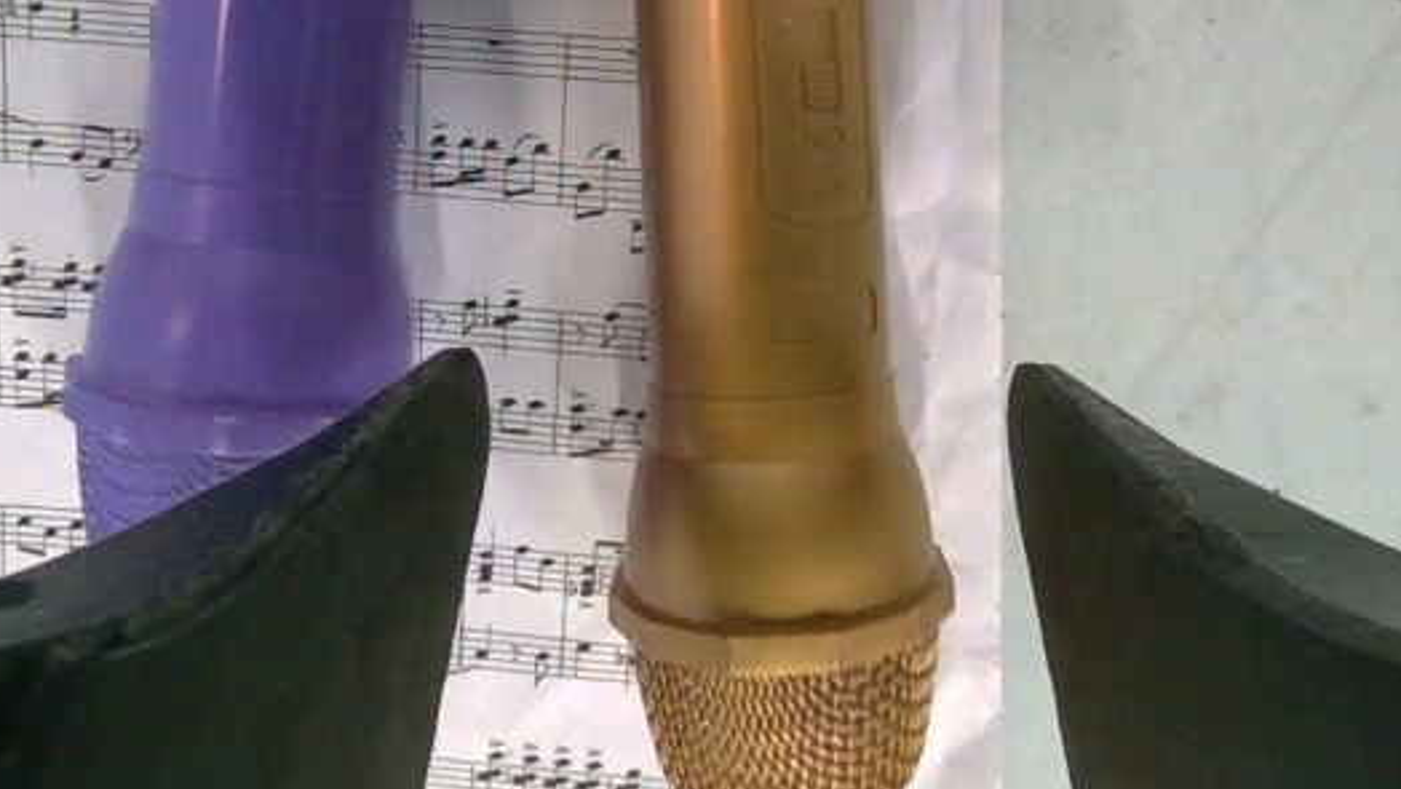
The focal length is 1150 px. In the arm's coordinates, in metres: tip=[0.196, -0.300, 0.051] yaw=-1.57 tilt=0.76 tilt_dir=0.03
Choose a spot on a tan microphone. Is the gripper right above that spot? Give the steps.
Tan microphone: at (784, 587)
Spot straight below the gripper: (743, 389)
Error right in the image ~ 0.005 m
Error up in the image ~ -0.025 m
Image right, in the arm's axes = (cos(yaw), sin(yaw)) = (cos(-1.57), sin(-1.57)) = (0.001, -1.000)
Image up, in the arm's axes = (-sin(yaw), cos(yaw)) = (1.000, 0.001)
Move = error right * image right + error up * image up = 0.005 * (0.001, -1.000) + (-0.025) * (1.000, 0.001) = (-0.025, -0.005) m
Target = tip + move = (0.196, -0.300) + (-0.025, -0.005) = (0.171, -0.305) m
Distance to move = sqrt((-0.025)**2 + (-0.005)**2) = 0.025 m
Lined up (within 0.02 m)? 0.025 >= 0.02, so no
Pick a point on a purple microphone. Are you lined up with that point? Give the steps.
Purple microphone: at (249, 327)
Spot straight below the gripper: (743, 389)
Error right in the image ~ -0.065 m
Error up in the image ~ 0.009 m
Image right, in the arm's axes = (cos(yaw), sin(yaw)) = (cos(-1.57), sin(-1.57)) = (0.001, -1.000)
Image up, in the arm's axes = (-sin(yaw), cos(yaw)) = (1.000, 0.001)
Move = error right * image right + error up * image up = -0.065 * (0.001, -1.000) + 0.009 * (1.000, 0.001) = (0.009, 0.065) m
Target = tip + move = (0.196, -0.300) + (0.009, 0.065) = (0.205, -0.235) m
Distance to move = sqrt(0.009**2 + 0.065**2) = 0.066 m
Lined up (within 0.02 m)? 0.066 >= 0.02, so no
